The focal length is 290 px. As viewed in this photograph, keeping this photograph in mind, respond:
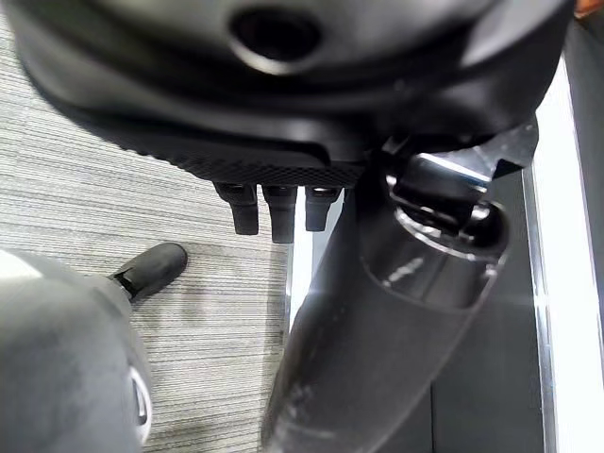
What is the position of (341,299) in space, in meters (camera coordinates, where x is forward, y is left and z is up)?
(0.069, -0.006, -0.015)

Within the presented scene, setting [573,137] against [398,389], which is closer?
[398,389]

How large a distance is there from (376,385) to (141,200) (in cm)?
58.1

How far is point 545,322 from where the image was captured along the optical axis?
22.7cm

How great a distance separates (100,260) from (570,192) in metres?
0.636

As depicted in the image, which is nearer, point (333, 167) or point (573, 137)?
point (333, 167)

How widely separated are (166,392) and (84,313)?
46.9 cm

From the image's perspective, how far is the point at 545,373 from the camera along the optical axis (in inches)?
8.82

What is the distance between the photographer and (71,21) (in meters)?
0.036

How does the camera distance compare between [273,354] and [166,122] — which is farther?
[273,354]

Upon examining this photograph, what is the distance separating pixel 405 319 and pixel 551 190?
249 millimetres

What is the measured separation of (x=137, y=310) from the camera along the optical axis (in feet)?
1.664

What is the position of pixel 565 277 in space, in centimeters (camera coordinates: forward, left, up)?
(22.1, -19.4, -3.1)

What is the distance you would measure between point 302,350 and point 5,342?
0.102 meters

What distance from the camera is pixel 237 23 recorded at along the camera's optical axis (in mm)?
37

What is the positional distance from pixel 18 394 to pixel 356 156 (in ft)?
0.416

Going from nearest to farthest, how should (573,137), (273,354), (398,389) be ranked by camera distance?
1. (398,389)
2. (573,137)
3. (273,354)

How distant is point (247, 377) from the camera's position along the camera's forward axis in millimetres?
578

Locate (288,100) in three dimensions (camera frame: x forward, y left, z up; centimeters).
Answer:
(4.8, 0.5, 2.3)

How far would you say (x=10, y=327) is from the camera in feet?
0.330

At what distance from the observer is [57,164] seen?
48.5 cm

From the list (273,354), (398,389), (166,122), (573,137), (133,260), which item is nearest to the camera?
(166,122)

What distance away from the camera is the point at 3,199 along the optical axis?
0.445 metres
